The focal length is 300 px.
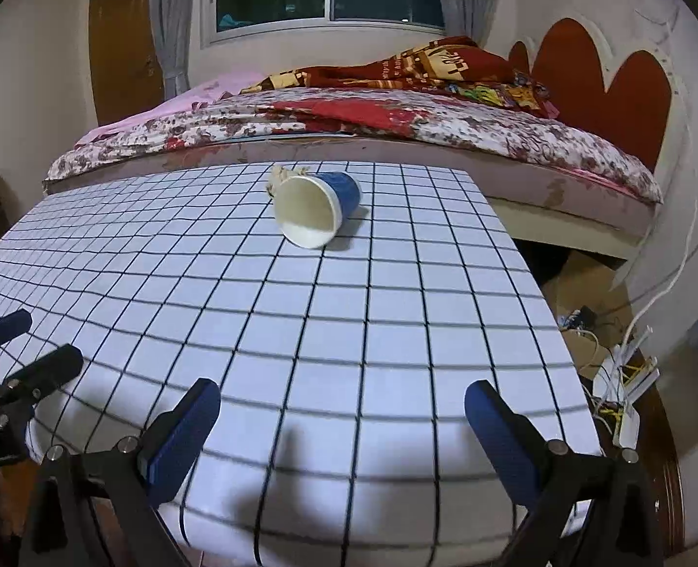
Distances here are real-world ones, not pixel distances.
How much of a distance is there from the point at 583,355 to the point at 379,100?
0.847m

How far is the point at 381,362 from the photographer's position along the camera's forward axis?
19.4cm

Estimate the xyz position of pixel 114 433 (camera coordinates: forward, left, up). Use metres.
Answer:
(0.139, 0.161, -0.102)

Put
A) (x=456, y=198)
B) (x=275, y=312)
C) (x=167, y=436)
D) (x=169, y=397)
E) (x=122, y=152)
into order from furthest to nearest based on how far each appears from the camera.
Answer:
(x=122, y=152) → (x=456, y=198) → (x=275, y=312) → (x=169, y=397) → (x=167, y=436)

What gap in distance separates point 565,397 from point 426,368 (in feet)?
0.358

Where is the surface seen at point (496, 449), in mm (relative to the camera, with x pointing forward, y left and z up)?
(78, -48, -53)

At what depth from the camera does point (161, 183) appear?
473 millimetres

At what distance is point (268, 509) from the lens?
0.392 feet

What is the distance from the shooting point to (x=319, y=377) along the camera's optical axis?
18.6cm

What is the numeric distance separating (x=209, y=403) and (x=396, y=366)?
5.00 inches

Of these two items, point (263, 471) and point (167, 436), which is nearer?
point (167, 436)

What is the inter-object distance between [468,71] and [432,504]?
1436 mm

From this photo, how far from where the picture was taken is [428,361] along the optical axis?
0.194 metres

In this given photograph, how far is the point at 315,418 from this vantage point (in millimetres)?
163

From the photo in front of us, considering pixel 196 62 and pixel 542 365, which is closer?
pixel 542 365

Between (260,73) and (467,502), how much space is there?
6.030ft

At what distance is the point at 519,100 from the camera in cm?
98.0

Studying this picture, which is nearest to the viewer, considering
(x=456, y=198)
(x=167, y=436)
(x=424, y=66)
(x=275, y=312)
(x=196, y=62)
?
(x=167, y=436)

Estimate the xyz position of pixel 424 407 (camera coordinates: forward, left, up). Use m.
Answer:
(0.168, -0.046, -0.075)

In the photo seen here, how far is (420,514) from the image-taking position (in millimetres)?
117

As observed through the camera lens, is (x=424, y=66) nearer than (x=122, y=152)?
No

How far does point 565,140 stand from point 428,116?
352mm

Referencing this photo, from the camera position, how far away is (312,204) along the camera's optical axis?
0.270m
